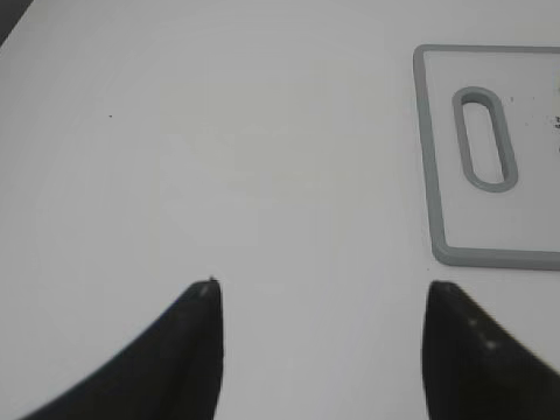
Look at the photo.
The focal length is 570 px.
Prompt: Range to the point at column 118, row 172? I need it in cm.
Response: 44.4 cm

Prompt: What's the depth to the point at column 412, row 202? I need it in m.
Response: 0.412 m

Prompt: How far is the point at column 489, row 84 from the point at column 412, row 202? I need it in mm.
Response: 147 mm

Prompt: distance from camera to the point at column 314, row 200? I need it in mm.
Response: 418 mm

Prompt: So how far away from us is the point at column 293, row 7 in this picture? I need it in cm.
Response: 56.7 cm

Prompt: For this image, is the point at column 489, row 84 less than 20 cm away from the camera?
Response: No

